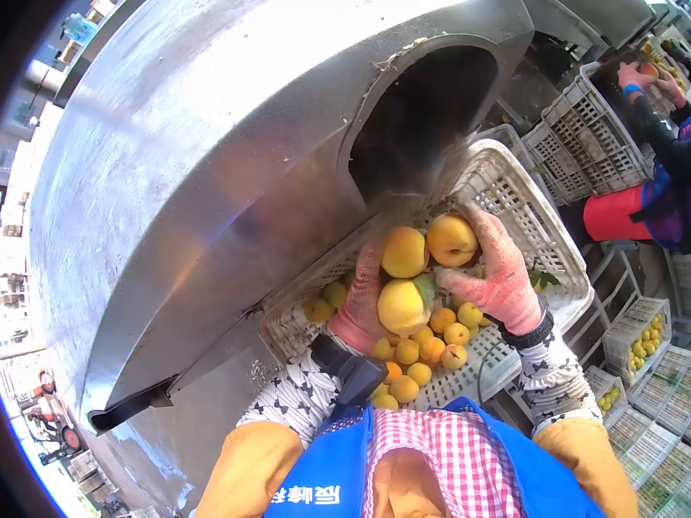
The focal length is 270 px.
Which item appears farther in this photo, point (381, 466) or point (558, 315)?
point (558, 315)

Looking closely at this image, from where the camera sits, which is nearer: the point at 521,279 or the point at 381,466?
the point at 381,466

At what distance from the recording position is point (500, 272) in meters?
0.237

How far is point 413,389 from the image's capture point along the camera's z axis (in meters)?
0.514

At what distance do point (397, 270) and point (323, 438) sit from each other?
0.202 metres

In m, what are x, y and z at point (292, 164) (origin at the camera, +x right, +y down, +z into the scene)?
(-0.032, -0.055, 0.149)

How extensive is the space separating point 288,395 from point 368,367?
10.9 cm

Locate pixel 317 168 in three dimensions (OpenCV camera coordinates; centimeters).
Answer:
(-1.9, -5.8, 16.4)

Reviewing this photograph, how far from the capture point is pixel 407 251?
0.269 m

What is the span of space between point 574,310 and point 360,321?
38.9 centimetres

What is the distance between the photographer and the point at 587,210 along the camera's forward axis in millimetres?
584

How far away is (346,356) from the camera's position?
0.304 metres

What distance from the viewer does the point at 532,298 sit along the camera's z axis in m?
0.245

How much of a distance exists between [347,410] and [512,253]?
0.892ft

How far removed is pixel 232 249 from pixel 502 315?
27.0cm

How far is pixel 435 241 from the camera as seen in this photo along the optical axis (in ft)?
0.875

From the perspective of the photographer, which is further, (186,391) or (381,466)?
(186,391)

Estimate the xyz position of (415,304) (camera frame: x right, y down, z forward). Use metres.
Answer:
(0.071, 0.047, 0.263)

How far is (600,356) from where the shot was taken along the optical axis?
1.015 metres

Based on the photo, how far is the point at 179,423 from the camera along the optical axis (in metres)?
1.689

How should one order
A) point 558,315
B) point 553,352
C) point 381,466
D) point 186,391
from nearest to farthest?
point 381,466 < point 553,352 < point 558,315 < point 186,391

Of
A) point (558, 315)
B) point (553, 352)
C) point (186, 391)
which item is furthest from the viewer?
point (186, 391)

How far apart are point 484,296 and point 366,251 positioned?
136 mm
